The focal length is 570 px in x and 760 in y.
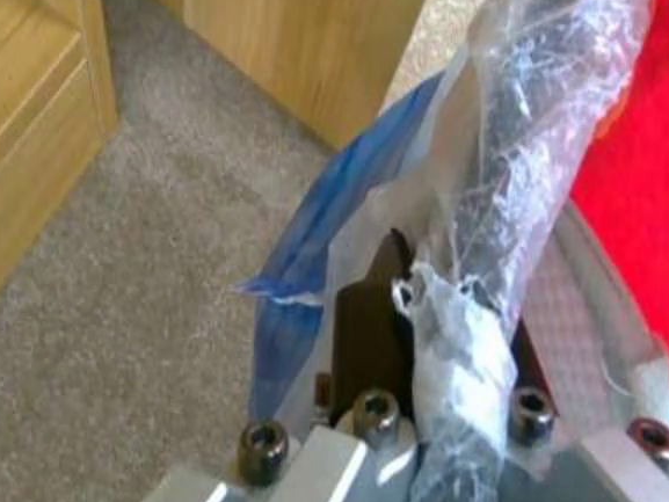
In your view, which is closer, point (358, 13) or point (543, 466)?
point (543, 466)

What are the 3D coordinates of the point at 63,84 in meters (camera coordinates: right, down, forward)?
(-0.149, -0.069, 0.319)

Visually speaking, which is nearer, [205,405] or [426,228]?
[426,228]

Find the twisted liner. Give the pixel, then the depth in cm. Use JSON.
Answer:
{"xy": [481, 239], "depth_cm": 10.8}

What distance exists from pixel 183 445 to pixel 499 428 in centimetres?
27.1

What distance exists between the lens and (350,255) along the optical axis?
5.88 inches

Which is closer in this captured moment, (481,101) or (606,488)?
(606,488)

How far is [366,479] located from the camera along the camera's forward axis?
0.283ft

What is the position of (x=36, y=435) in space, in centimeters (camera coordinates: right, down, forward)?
(-16.1, 7.5, 30.9)

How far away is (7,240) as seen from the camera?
1.049ft

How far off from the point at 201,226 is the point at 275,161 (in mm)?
61

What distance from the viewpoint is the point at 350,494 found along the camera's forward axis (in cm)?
8.0

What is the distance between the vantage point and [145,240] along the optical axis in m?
0.363

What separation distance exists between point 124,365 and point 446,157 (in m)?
0.266

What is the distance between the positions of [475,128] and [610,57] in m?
0.029

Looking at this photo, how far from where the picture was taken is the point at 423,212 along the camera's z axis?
12.7 centimetres

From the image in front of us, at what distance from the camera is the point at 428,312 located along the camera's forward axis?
106mm

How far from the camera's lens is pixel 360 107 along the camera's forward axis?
0.367 meters
